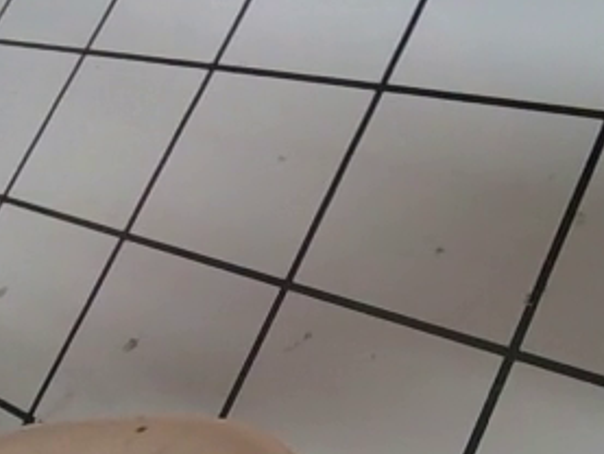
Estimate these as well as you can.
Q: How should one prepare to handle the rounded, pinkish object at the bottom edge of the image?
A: The camera should first be moved to bring the whole object into view, as most of it may lie outside the frame.
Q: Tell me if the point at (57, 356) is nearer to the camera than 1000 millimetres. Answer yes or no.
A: yes
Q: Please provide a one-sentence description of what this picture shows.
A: The picture shows a pale surface marked with a grid of dark lines and scattered with small dark specks, with a rounded, salmon-pink object partly visible at the bottom edge.
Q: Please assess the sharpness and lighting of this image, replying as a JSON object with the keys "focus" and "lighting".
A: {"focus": "somewhat soft", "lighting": "dim and uneven"}
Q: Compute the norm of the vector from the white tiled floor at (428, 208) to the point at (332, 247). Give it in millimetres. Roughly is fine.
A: approx. 42 millimetres
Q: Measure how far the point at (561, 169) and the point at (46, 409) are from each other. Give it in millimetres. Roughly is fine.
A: approx. 247 millimetres
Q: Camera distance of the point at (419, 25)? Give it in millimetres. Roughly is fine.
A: approx. 404 millimetres
